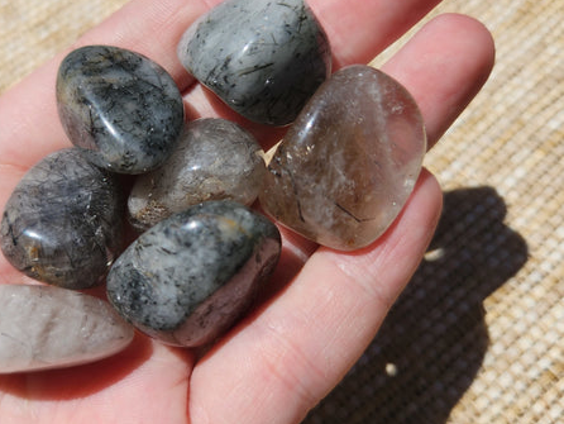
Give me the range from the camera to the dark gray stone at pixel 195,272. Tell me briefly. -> Roughly 6.7 in.
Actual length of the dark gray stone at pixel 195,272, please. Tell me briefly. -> Roughly 1.0 in at its longest.
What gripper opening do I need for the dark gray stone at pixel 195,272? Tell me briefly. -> Around 0.7 in, I'd say.
